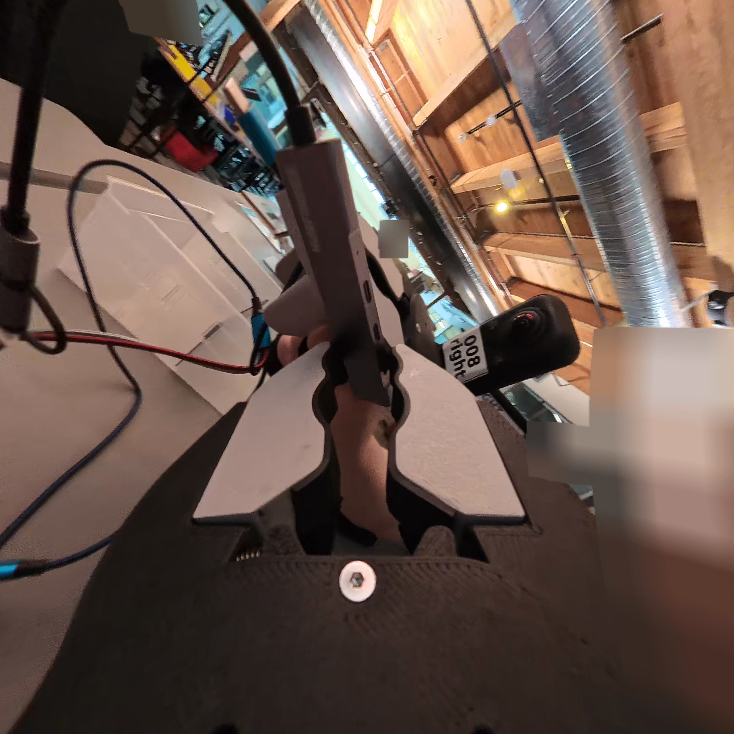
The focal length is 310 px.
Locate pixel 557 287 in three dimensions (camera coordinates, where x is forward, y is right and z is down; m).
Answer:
(4.809, 2.976, -1.239)

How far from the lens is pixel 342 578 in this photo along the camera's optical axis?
0.051 metres

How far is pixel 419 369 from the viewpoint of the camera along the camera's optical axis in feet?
0.355

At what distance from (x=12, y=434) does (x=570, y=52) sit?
9.265ft

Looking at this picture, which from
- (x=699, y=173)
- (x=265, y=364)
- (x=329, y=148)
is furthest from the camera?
(x=699, y=173)

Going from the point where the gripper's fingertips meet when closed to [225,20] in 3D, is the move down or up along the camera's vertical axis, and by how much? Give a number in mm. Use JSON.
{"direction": "up", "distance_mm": 3544}

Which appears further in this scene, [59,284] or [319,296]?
[59,284]

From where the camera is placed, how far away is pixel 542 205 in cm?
423.8

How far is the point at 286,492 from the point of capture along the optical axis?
0.222 ft

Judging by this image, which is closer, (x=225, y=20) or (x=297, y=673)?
(x=297, y=673)

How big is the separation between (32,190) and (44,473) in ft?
1.085

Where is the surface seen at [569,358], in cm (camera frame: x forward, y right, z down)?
(17.0, 11.2, -0.5)

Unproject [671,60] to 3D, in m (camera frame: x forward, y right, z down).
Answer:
(1.660, 1.640, -1.654)

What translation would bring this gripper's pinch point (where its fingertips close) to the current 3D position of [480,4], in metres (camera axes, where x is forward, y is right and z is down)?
(2.990, 1.154, -3.681)

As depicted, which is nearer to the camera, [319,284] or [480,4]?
[319,284]

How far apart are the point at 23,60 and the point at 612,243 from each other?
3.248 meters

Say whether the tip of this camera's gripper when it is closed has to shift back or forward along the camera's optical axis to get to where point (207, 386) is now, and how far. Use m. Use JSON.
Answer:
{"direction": "forward", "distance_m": 0.189}

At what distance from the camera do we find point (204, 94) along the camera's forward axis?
315.1 cm

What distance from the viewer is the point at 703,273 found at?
258.5 centimetres

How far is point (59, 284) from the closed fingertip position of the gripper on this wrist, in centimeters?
31.5

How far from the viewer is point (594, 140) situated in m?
2.014

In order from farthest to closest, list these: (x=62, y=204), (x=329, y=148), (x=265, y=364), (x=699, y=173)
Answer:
(x=699, y=173) > (x=62, y=204) > (x=265, y=364) > (x=329, y=148)

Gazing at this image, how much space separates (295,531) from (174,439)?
0.259 m

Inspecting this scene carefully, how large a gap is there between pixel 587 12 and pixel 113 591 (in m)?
2.802

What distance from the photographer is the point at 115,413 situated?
0.242 m

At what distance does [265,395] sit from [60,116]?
2.345 feet

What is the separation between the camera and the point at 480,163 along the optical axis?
16.379 feet
